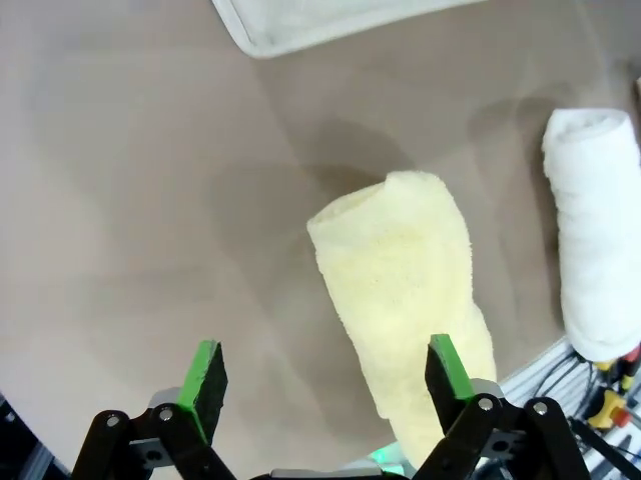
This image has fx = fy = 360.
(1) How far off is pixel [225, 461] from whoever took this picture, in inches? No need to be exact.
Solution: Depth: 10 inches.
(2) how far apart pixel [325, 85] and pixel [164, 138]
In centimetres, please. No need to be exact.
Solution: Straight line: 10 centimetres.
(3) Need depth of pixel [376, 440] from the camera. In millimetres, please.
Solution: Maybe 282 millimetres.
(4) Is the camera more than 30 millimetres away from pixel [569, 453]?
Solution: yes
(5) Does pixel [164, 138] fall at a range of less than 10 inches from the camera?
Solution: yes
